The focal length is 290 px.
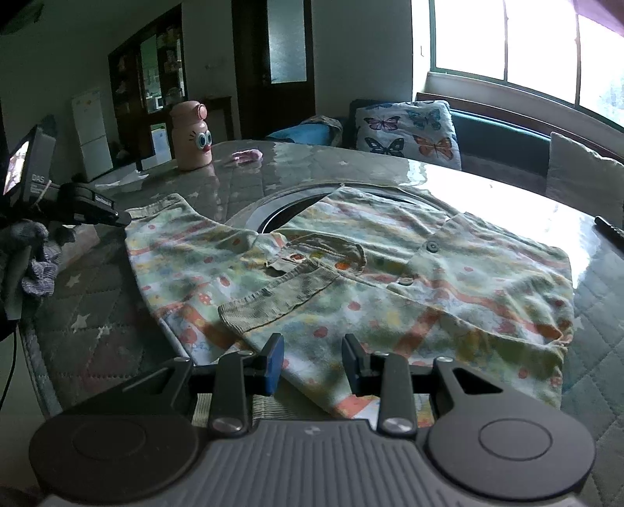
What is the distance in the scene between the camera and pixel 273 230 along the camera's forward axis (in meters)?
0.315

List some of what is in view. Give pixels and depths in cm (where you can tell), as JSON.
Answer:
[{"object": "small button", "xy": [431, 246], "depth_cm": 28.0}, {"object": "quilted table", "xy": [98, 312], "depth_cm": 21.8}, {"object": "round inset ring", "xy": [281, 203]}, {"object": "pink bottle", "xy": [192, 137], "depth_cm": 52.0}]

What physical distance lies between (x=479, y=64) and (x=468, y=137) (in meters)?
1.109

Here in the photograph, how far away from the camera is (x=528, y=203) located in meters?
0.396

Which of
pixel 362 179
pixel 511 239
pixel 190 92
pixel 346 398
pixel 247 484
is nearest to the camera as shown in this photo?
pixel 247 484

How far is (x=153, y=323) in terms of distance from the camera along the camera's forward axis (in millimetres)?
209

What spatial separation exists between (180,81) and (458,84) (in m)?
3.025

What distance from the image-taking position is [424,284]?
0.232 m

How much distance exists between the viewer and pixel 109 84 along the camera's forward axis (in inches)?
120.34

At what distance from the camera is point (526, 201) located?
1.323ft

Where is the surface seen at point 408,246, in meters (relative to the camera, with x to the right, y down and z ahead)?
(0.101, -0.025, 0.292)

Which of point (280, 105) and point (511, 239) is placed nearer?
point (511, 239)

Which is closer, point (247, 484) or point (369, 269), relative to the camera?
point (247, 484)

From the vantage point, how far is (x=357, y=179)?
457 millimetres

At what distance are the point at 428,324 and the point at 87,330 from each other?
283 millimetres

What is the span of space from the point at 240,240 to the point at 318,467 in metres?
0.257

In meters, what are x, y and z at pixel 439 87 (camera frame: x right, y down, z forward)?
(1.077, -1.552, 1.920)

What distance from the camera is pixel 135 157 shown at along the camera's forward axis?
3.764 m
